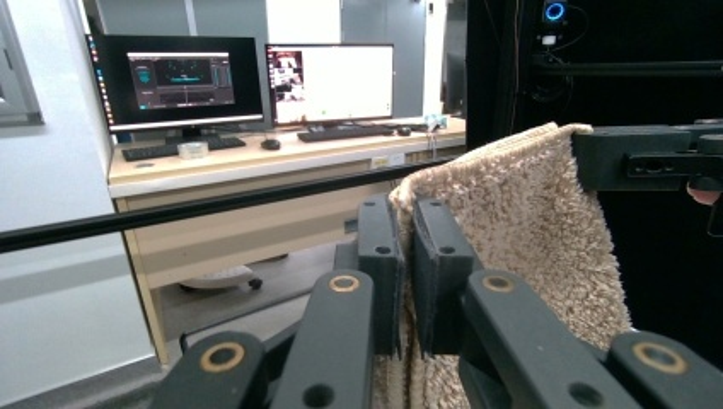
Relative to the camera, the spot at x=133, y=343 sits at a depth of 127 cm.
The photo places the spot at x=348, y=60 at a depth of 173 cm.
The spot at x=374, y=150 sits deeper in the scene than the spot at x=38, y=264, by 45 cm.
The real-world distance between the spot at x=338, y=307 and the spot at x=432, y=38 is approximately 473 cm.
Of the spot at x=432, y=38 and the spot at x=338, y=307, the one sitting further away is the spot at x=432, y=38.
